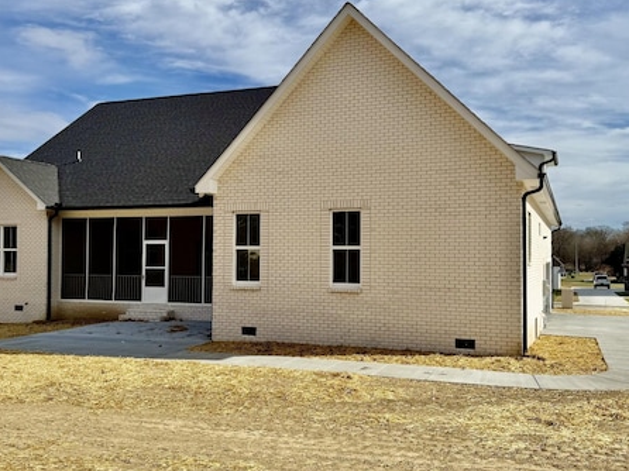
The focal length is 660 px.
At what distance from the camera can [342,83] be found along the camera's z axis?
15.4m

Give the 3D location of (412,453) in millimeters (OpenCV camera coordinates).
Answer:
(1051, 2336, 7064)

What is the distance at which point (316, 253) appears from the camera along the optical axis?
1537 centimetres

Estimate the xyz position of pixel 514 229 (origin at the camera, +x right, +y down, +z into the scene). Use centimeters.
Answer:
(414, -13, 1372)

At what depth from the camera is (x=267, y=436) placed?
305 inches

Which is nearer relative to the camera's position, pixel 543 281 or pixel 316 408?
pixel 316 408

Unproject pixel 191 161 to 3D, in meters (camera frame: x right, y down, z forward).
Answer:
(-4.06, -2.44, 21.75)

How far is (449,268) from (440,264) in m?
0.20

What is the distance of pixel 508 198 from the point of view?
544 inches

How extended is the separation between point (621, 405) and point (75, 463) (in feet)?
24.4

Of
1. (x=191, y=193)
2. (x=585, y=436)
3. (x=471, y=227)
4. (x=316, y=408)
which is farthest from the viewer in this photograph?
(x=191, y=193)

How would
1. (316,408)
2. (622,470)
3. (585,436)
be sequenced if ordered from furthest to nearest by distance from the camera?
(316,408) > (585,436) > (622,470)

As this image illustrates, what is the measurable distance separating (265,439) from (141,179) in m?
15.7

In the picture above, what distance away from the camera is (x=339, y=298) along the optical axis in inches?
598

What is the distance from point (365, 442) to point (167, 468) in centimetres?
228

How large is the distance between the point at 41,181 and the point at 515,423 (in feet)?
61.5

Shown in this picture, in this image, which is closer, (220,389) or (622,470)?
(622,470)

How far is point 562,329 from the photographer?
67.0 feet

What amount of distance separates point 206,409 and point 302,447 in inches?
93.2

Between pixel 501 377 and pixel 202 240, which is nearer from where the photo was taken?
pixel 501 377

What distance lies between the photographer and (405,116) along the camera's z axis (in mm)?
14721

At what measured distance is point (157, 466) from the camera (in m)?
6.61

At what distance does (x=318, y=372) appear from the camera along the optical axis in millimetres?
11959
